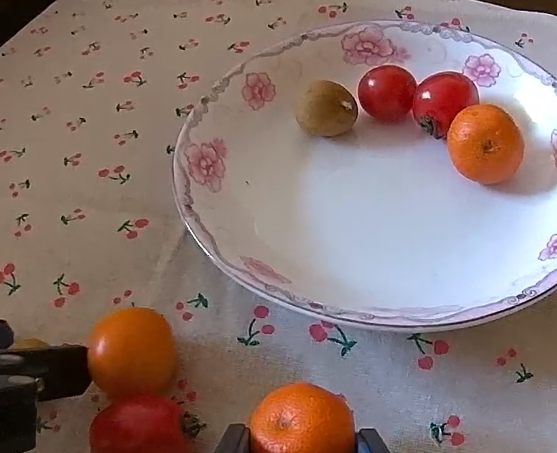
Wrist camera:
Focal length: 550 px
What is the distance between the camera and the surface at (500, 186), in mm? 232mm
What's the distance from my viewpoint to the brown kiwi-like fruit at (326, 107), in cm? 25.2cm
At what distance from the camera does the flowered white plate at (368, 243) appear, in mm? 225mm
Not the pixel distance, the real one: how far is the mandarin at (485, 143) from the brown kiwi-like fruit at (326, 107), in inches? 3.0in
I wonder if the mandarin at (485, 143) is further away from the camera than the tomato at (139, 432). Yes
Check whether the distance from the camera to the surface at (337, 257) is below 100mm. No
